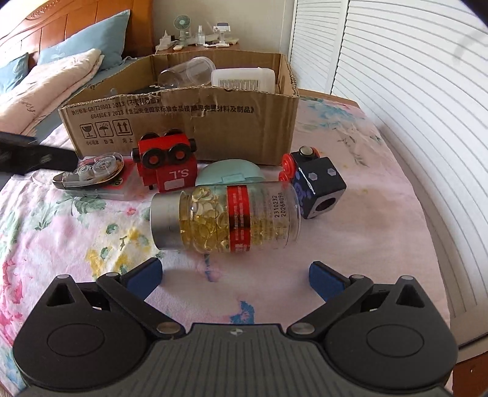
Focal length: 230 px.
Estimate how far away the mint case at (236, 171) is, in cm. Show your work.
Actual size ~ 5.2 cm
Endpoints: (199, 173), (260, 170)
Size in pixels = sqrt((260 - 199)**2 + (173 - 170)**2) = 61 px
Distance from the camera = focal length * actual size / size in pixels = 230 * 5.2 / 61 = 19.6 cm
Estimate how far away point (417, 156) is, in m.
0.321
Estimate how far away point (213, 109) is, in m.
0.175
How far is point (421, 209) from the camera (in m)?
0.186
